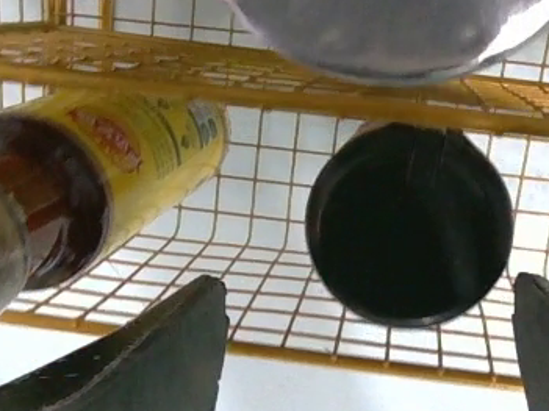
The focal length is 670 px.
does the point at (60, 344) sit closer to the lens than the point at (165, 164) does
=> no
how far away is the point at (268, 138) from the camera in this shot
[cm] Digits only.
=> 27.7
Guess how far the point at (260, 374) is from the lens. [cm] Digits only.
=> 30.9
From the camera, how far is the point at (468, 382) (cm)? Digits only.
=> 16.3
the point at (91, 374) further than 6 centimetres from cam
=> yes
Along the viewing direction, how far away is the point at (49, 249) (cm)? Digits only.
=> 12.8
